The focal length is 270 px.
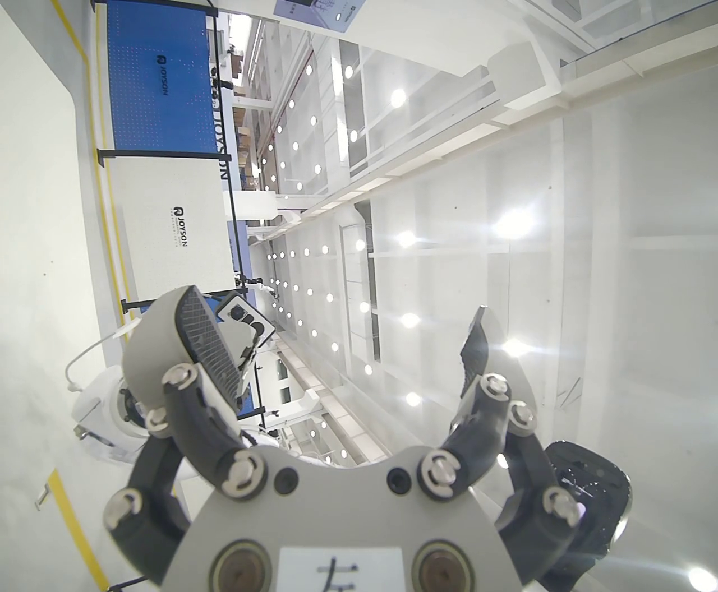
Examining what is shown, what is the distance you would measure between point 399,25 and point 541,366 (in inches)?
207.21

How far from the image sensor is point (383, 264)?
6422 millimetres

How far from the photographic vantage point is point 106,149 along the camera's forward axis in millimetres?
2310

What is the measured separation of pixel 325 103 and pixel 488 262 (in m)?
5.173

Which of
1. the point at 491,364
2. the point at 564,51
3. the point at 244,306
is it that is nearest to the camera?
the point at 491,364

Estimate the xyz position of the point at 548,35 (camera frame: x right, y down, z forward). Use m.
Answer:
(2.682, -3.495, 3.204)

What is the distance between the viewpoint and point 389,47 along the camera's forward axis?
126.78 inches

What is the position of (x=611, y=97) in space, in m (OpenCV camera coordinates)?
(3.619, -2.744, 3.293)

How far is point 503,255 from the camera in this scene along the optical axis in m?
4.642

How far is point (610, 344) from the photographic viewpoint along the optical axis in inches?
146.27

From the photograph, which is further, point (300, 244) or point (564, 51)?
point (300, 244)

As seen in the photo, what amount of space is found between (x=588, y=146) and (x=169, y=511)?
18.260 feet

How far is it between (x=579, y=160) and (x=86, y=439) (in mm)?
5566

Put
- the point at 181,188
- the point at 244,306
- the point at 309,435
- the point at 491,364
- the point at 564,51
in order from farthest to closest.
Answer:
1. the point at 309,435
2. the point at 564,51
3. the point at 181,188
4. the point at 244,306
5. the point at 491,364

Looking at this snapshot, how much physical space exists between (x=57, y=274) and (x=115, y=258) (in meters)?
2.776

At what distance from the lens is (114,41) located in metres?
2.123

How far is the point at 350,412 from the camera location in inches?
272.70

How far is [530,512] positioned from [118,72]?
3.670 meters

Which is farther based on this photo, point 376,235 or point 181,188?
point 376,235

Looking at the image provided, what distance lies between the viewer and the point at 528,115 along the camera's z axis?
3.980 metres

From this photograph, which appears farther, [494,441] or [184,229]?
[184,229]

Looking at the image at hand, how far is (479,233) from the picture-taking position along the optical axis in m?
4.749

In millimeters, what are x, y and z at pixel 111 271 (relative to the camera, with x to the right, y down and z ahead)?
(-2290, -242, 2486)
